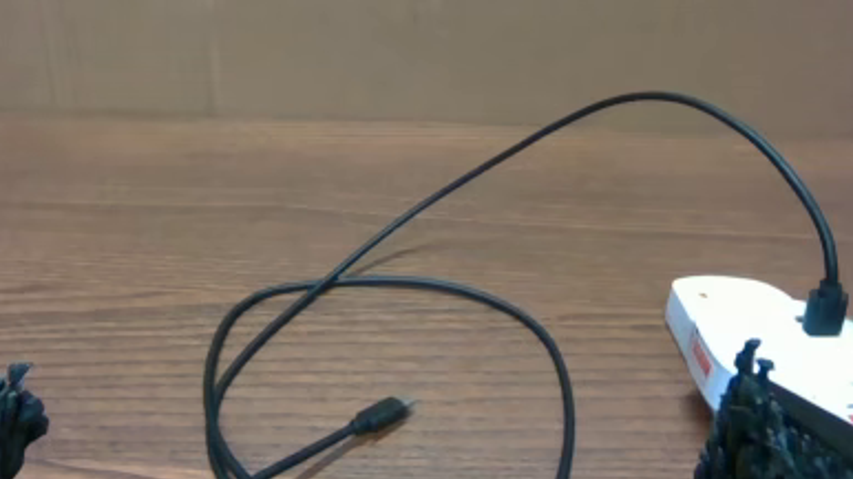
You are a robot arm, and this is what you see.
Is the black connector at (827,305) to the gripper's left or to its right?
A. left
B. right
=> B
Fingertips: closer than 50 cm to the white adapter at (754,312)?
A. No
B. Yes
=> B
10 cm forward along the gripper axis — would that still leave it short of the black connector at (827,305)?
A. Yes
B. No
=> A
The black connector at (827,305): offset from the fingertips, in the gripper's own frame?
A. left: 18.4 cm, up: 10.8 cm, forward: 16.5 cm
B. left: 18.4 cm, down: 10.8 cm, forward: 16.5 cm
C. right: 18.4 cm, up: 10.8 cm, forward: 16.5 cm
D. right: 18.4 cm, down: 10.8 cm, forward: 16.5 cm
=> D
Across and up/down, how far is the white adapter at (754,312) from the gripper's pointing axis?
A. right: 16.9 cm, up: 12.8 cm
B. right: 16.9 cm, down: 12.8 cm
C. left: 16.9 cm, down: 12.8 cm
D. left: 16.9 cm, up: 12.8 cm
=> B
